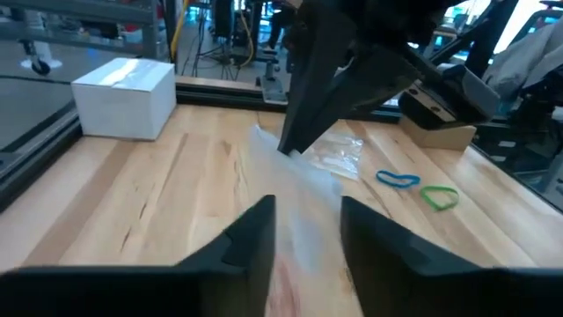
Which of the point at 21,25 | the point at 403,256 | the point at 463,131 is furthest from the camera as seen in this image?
the point at 21,25

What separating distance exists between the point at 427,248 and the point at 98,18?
7.774 feet

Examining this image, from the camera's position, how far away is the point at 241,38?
3393mm

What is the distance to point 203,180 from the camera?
1.233 feet

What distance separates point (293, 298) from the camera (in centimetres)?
25.1

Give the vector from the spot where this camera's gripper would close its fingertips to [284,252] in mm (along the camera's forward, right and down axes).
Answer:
(184, -9, 75)

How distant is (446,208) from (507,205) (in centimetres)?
11.5

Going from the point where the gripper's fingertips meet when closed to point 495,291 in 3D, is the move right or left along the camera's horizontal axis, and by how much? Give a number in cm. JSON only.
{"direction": "right", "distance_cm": 1.9}

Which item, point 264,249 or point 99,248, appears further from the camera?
point 99,248

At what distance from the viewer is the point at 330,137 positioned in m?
0.539

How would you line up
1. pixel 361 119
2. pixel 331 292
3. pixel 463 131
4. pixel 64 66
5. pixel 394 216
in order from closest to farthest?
1. pixel 331 292
2. pixel 394 216
3. pixel 463 131
4. pixel 361 119
5. pixel 64 66

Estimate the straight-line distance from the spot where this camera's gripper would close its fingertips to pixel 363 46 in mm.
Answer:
103

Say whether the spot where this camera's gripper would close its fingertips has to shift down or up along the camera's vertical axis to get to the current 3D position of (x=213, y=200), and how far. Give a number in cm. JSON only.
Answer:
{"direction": "down", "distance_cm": 2.8}

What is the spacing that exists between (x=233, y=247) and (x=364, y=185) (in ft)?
1.246

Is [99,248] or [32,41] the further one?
[32,41]

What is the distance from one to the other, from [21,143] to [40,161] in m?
1.726

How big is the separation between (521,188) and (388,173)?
0.795 ft

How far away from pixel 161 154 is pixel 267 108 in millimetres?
257

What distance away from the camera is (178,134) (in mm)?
469

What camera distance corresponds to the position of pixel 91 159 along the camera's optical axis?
37.7cm

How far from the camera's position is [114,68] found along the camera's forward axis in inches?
17.80

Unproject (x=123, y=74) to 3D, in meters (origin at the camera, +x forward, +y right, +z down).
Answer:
(0.435, -0.247, -0.134)

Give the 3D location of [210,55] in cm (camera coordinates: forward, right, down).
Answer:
(309.6, -79.7, -114.8)

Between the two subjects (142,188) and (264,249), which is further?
(142,188)

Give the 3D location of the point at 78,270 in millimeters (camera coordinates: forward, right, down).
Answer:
(35, -25, 13)

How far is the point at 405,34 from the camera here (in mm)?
159

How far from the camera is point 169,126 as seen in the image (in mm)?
488
